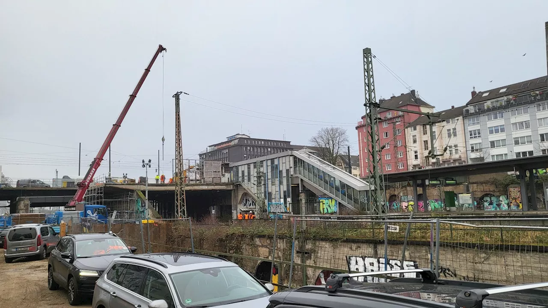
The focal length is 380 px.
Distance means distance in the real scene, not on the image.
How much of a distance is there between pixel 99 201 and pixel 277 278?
5853 cm

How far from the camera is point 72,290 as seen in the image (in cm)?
993

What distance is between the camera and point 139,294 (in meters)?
5.82

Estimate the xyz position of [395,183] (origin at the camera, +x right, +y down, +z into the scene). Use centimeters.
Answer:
(2024, 494, 6372)

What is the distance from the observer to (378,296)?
2.28 metres

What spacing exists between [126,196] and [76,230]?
35085 mm

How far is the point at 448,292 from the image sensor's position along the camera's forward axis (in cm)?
247

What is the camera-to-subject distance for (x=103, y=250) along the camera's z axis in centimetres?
1148

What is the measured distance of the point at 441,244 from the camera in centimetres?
639

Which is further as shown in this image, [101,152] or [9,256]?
[101,152]

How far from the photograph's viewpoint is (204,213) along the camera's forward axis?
75.4 metres

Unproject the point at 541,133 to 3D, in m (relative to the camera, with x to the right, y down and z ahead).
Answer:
(41.18, -3.19, 58.97)

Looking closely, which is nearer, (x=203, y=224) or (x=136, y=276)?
(x=136, y=276)

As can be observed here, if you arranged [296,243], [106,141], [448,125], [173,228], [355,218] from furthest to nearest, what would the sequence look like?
[448,125] > [106,141] > [173,228] > [355,218] > [296,243]

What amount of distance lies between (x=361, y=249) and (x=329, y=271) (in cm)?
206

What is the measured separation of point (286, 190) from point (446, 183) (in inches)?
966

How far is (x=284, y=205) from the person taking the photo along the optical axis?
53.3 m

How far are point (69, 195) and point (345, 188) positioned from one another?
1904 inches

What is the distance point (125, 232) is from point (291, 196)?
35699 millimetres

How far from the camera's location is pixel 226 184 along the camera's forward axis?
6244cm

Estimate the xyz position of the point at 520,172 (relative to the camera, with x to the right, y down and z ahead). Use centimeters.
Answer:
(1896, 140, 2945)

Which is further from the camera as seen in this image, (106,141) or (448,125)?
(448,125)

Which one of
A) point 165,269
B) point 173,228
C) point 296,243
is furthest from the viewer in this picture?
point 173,228
